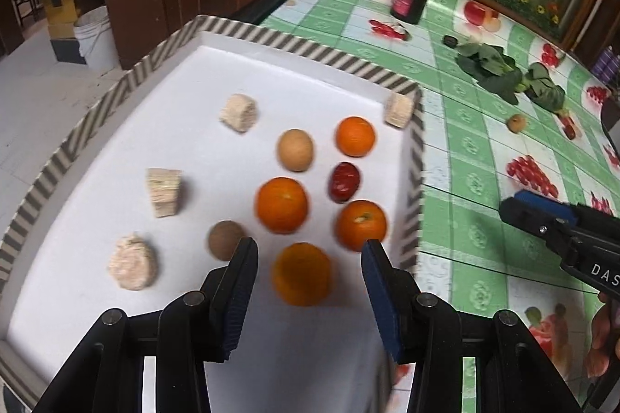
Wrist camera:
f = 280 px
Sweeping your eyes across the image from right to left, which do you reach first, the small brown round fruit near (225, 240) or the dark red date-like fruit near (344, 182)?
the dark red date-like fruit

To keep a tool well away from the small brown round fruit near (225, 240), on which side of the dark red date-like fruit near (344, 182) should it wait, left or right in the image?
right

